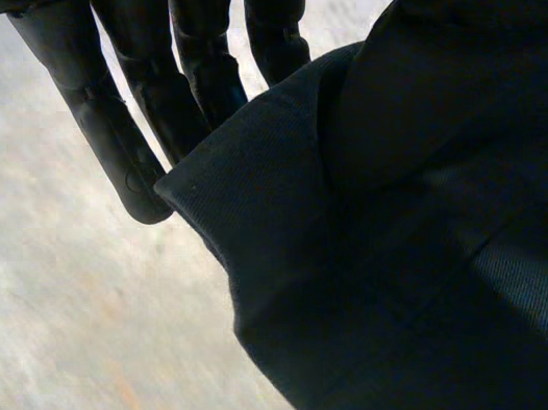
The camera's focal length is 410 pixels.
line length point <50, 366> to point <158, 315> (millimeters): 184
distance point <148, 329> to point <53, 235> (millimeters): 246
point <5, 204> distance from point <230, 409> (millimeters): 543
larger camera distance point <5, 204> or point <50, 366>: point <5, 204>
